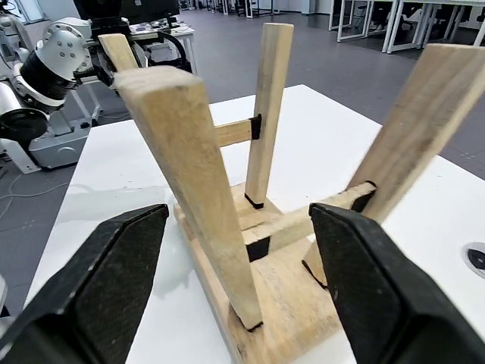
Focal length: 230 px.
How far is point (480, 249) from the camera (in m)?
0.28
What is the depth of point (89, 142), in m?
0.64
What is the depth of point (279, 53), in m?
0.20
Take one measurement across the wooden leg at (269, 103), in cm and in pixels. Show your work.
Real size ≈ 21.6 cm
Opposite edges: (258, 207), (278, 23)
Size in pixels = √((278 - 258)² + (207 - 23)²) = 185 px
